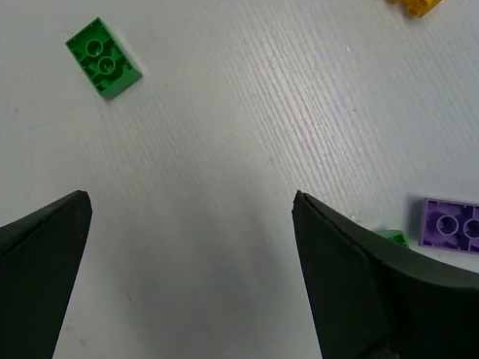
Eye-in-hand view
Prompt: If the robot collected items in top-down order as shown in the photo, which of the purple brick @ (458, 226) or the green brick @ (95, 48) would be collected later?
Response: the purple brick

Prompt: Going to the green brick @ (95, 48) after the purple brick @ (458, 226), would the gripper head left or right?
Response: left

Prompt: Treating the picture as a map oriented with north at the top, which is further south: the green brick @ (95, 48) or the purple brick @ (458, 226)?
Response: the purple brick

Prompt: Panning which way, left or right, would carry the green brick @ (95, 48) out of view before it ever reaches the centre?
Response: right

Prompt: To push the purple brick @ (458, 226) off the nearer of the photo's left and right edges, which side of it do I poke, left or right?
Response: left

